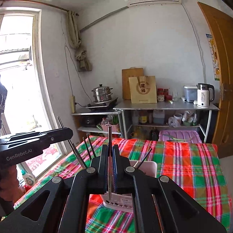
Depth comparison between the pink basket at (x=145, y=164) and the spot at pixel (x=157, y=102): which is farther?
The spot at pixel (x=157, y=102) is further.
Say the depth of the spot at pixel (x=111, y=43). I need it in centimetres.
The spot at pixel (x=111, y=43) sits about 140 centimeters away.
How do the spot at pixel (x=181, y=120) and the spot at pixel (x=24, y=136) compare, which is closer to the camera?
Looks like the spot at pixel (x=24, y=136).
